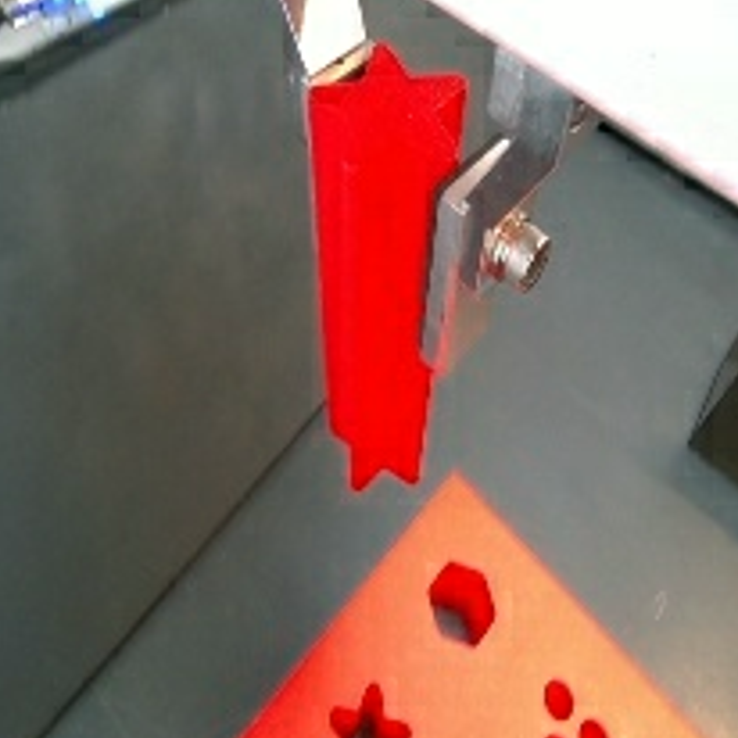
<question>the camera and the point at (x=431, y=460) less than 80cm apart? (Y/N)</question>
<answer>Y</answer>
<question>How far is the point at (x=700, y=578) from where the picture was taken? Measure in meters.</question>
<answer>~0.362m</answer>
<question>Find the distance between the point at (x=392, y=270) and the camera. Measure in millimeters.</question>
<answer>~139mm</answer>
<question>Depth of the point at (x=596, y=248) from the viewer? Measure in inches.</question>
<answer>~19.8in</answer>
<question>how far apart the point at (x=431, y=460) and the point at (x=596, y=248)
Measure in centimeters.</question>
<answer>~23.4cm</answer>
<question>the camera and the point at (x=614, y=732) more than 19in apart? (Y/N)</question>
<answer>N</answer>
